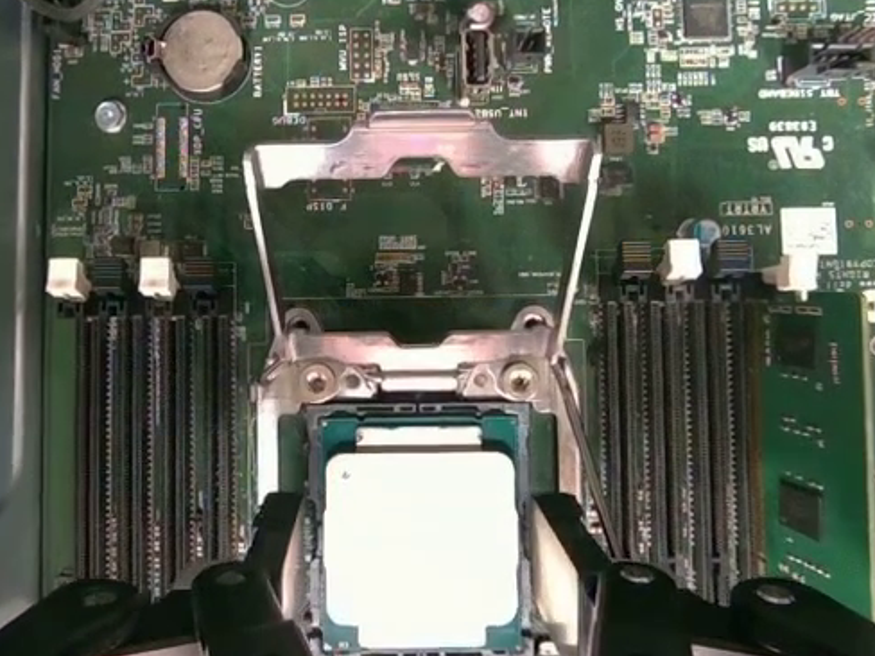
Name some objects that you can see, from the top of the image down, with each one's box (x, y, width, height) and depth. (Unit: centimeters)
1. black memory slot: [708, 299, 29, 303], 16.3 cm
2. black memory slot: [687, 301, 28, 298], 16.4 cm
3. black memory slot: [665, 301, 31, 289], 16.4 cm
4. black memory slot: [645, 301, 27, 269], 16.5 cm
5. black memory slot: [622, 301, 29, 260], 16.6 cm
6. black memory slot: [597, 303, 32, 220], 16.5 cm
7. black memory slot: [143, 314, 33, 283], 16.7 cm
8. black memory slot: [170, 315, 33, 259], 16.7 cm
9. black memory slot: [75, 315, 31, 262], 16.9 cm

